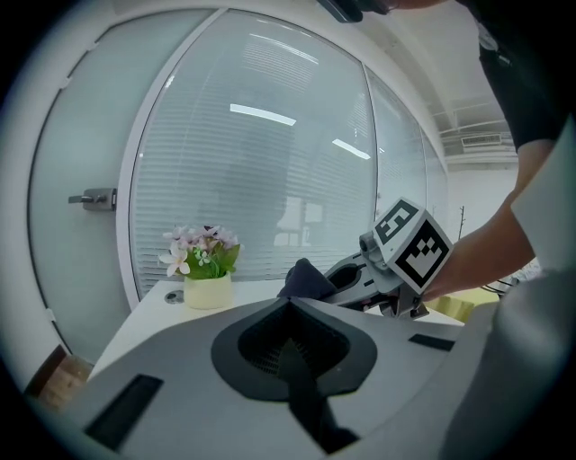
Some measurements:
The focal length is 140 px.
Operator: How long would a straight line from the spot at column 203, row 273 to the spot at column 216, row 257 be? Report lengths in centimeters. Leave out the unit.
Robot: 4.9
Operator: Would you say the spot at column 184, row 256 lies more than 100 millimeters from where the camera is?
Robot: yes
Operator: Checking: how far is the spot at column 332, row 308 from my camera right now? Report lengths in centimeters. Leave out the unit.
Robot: 8.5
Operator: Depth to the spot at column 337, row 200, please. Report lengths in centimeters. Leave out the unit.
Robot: 57.7
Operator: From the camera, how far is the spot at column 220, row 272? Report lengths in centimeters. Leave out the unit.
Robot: 30.5
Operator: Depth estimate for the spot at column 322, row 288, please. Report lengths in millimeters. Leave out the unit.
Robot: 163
